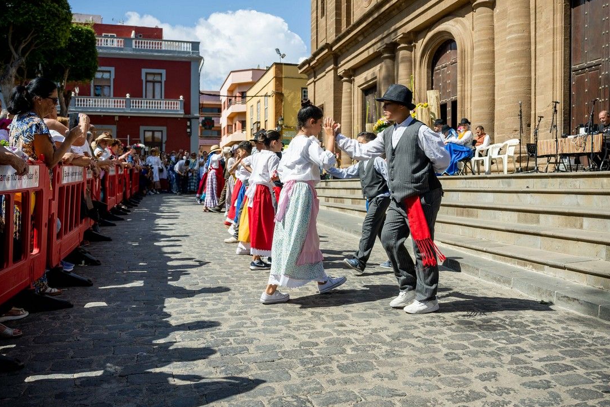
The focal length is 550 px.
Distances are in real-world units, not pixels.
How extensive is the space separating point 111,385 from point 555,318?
3850mm

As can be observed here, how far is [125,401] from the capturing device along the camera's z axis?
315cm

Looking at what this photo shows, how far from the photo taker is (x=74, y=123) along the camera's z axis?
7.74m

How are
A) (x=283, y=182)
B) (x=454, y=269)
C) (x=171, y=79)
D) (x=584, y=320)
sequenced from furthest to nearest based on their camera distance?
(x=171, y=79) > (x=454, y=269) > (x=283, y=182) > (x=584, y=320)

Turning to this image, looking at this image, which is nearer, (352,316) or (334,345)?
(334,345)

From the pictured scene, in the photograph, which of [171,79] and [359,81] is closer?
[359,81]

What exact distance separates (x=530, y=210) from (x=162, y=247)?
602cm

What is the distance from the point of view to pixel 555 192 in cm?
822

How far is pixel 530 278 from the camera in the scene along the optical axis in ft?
20.5

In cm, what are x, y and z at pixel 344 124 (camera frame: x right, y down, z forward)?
(189, -380, 2656)

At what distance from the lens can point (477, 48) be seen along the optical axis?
1493 cm

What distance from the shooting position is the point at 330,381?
346 cm

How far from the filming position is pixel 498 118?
46.4 feet

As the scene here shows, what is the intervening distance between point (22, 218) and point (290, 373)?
282cm

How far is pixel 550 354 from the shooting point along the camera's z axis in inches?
157

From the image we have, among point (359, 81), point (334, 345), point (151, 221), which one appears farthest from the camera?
point (359, 81)

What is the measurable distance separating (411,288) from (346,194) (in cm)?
1278

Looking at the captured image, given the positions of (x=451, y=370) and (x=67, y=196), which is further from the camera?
(x=67, y=196)

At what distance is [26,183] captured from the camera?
4751 millimetres

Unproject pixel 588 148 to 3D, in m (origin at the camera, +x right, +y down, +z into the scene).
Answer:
(4.71, -0.92, 9.13)

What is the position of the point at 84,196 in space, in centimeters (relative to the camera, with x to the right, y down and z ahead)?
(-311, -10, 788)

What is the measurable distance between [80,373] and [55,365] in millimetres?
264

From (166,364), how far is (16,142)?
2830mm
